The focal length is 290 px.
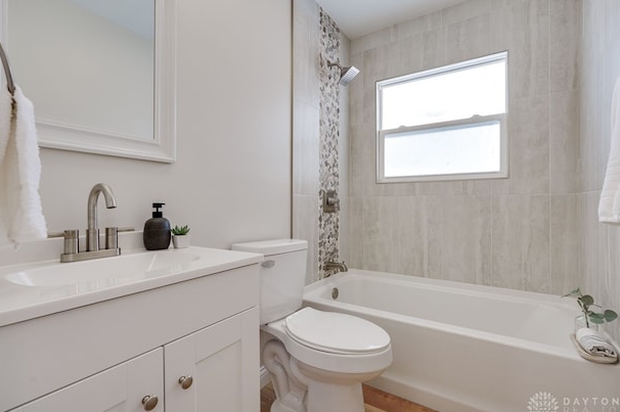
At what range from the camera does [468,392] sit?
1.43 meters

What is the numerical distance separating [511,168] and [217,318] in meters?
2.07

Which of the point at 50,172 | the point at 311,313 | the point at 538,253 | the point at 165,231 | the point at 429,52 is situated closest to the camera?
the point at 50,172

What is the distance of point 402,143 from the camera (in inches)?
96.0

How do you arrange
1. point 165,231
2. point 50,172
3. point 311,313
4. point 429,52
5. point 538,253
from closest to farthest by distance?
point 50,172
point 165,231
point 311,313
point 538,253
point 429,52

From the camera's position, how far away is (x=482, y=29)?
2.06 metres

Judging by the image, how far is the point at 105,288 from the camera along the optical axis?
605 mm

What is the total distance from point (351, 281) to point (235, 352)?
1.59 m

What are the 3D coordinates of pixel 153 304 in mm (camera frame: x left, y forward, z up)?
(367, 700, -231)

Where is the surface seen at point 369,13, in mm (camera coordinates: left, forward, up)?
(-473, 2276, 1513)

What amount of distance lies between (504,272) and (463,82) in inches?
55.9

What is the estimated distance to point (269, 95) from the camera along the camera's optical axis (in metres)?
1.81

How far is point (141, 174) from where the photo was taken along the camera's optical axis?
1161mm

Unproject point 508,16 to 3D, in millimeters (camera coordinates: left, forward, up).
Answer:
(-1364, 1967, 1296)

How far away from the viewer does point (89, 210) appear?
982mm

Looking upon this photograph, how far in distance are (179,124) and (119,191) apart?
1.27 ft

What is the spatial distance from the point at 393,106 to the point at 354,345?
200 cm

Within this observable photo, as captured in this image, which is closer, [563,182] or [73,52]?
[73,52]

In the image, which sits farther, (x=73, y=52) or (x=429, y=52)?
(x=429, y=52)

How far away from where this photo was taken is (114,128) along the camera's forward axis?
3.58 ft

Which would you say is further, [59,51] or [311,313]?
[311,313]

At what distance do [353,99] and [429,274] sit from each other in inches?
64.2

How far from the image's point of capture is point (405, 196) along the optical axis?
92.9 inches
